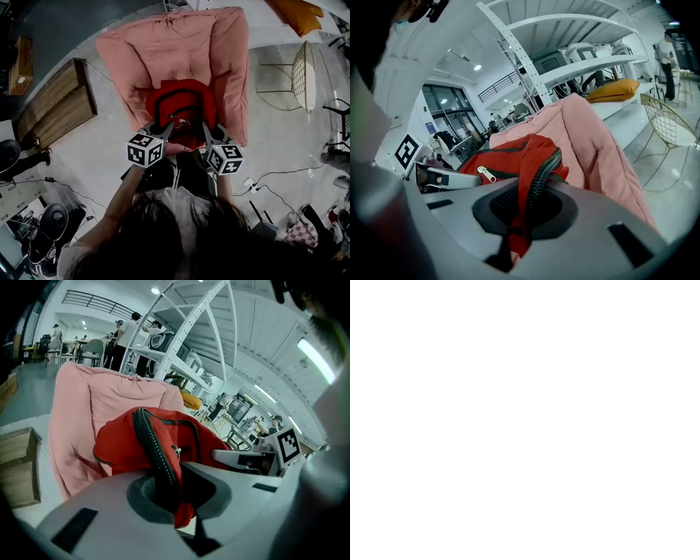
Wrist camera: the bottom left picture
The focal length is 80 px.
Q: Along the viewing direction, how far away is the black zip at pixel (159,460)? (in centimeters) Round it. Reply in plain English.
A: From where the picture was taken, the black zip at pixel (159,460) is about 8 cm away.
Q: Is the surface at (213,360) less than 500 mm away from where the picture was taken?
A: No.
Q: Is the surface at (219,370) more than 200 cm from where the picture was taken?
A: No.
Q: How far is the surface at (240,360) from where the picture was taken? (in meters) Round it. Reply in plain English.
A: The surface at (240,360) is at a depth of 2.24 m.
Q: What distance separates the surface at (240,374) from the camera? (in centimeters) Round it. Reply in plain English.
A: From the lens, the surface at (240,374) is about 297 cm away.
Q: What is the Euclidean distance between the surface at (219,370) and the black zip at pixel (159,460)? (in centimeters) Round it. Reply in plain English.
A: Going straight from the surface at (219,370) to the black zip at pixel (159,460) covers 168 cm.
